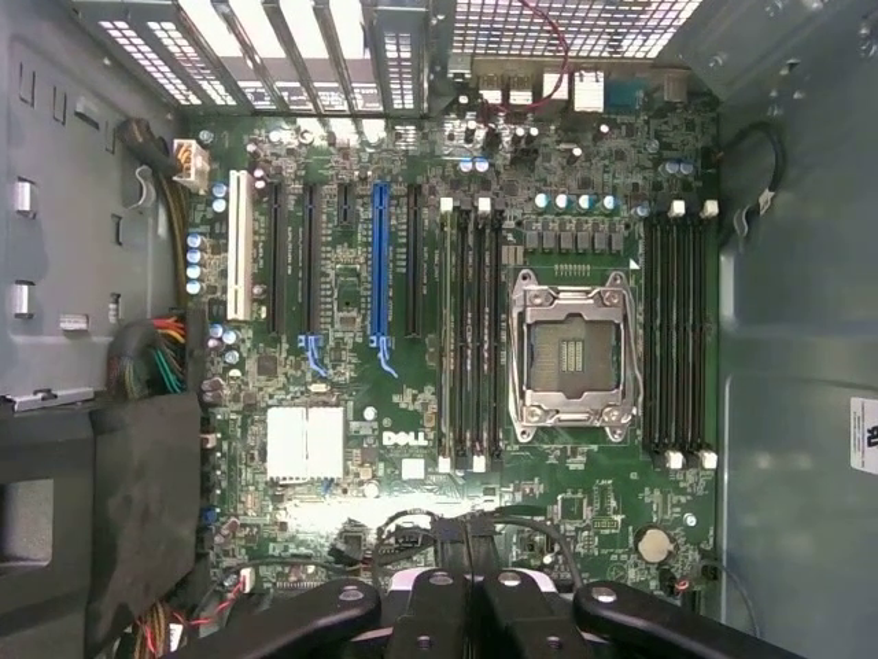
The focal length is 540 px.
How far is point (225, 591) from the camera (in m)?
0.320
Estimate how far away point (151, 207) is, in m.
0.294
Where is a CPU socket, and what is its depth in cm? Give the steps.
Location: (574, 371)
Opposite edges: (575, 287), (575, 426)
Size in the image = 426 - 287 = 139 px
True size: about 8.3 cm
Depth = focal length * true size / size in the image = 540 * 8.3 / 139 = 32.2 cm
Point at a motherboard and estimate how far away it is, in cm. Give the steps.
Location: (461, 305)
Opposite edges: (209, 343), (716, 343)
Size in the image = 716 - 209 = 507 px
True size: about 30.5 cm
Depth = focal length * true size / size in the image = 540 * 30.5 / 507 = 32.5 cm
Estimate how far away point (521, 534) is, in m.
0.325
